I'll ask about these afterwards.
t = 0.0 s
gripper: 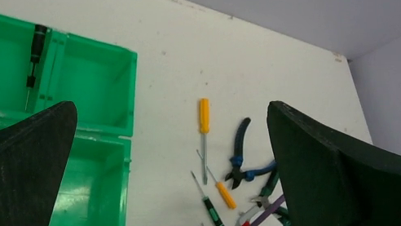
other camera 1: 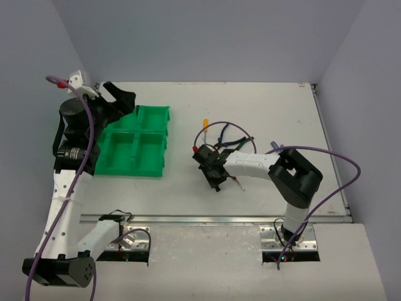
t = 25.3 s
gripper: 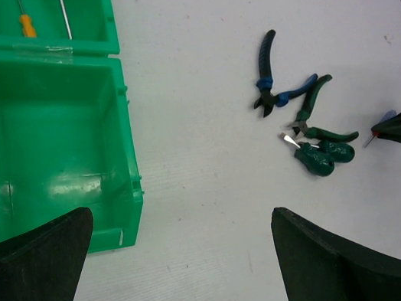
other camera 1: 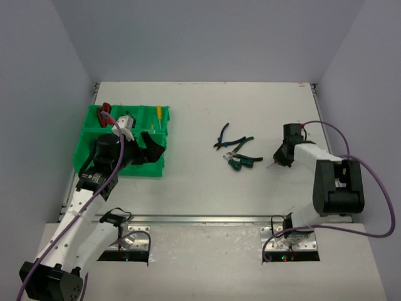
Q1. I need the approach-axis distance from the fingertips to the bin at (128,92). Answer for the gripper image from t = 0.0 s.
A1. Moving straight along its axis, the tool tip reaches the level of the bin at (128,92) after 19.1 cm.

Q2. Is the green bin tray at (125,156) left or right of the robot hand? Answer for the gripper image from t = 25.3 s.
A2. To reach the green bin tray at (125,156), the hand has to go left.

